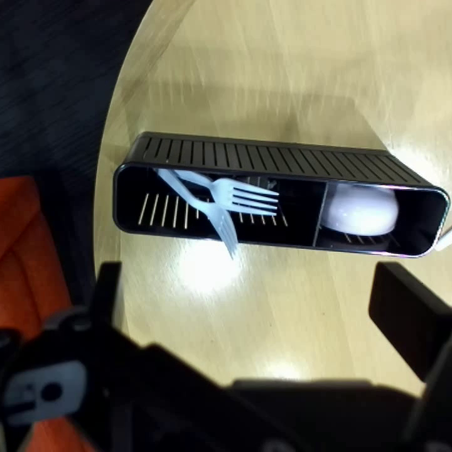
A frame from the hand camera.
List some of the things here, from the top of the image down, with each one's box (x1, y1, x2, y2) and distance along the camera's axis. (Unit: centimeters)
- black plastic basket: [114, 132, 449, 257]; 36.2 cm
- white plastic fork: [156, 168, 238, 258]; 37.8 cm
- white plastic fork: [175, 170, 278, 216]; 36.9 cm
- white bowl: [321, 183, 399, 236]; 39.1 cm

